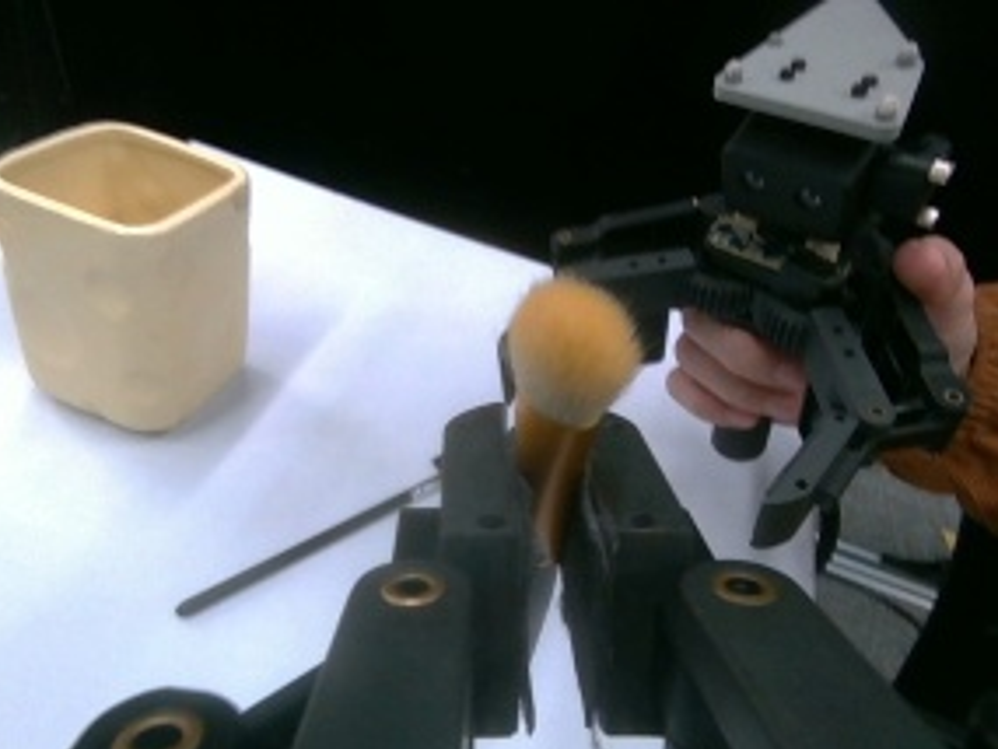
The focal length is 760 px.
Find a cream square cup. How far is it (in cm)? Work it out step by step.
Pixel: (71, 183)
Endpoints: (102, 124), (170, 428)
Size in pixels = √((170 − 102)² + (428 − 124)²) = 312 px
Actual size ≈ 13.9 cm
Distance from the camera = focal length × actual size / size in pixels = 760 × 13.9 / 312 = 33.9 cm
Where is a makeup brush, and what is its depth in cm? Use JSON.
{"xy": [572, 334], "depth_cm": 7.3}
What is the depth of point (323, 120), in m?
1.00
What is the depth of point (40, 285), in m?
0.30
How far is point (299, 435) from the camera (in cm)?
37.5
